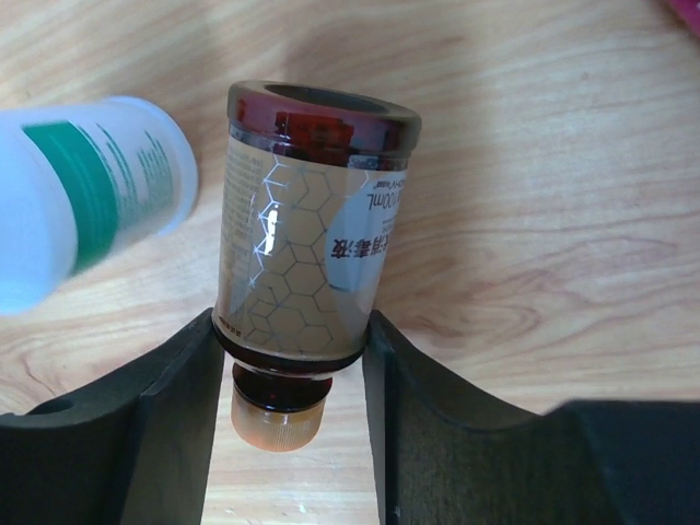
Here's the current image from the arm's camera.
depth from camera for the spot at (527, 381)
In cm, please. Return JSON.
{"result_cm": 14.9}
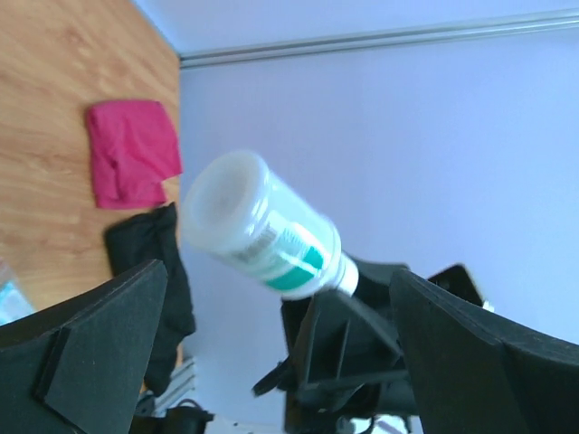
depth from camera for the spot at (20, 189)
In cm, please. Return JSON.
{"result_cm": 43.5}
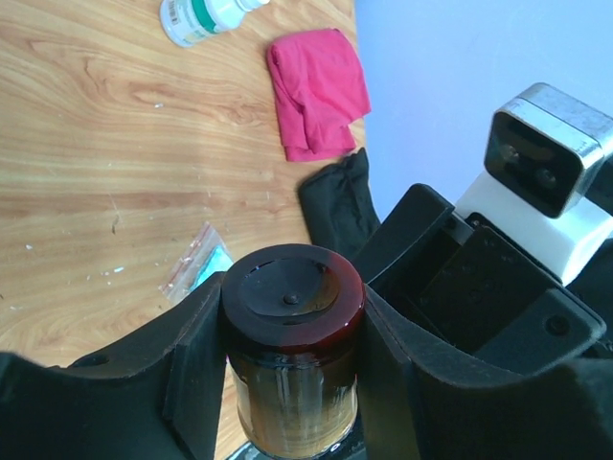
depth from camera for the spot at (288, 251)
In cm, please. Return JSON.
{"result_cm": 13.4}
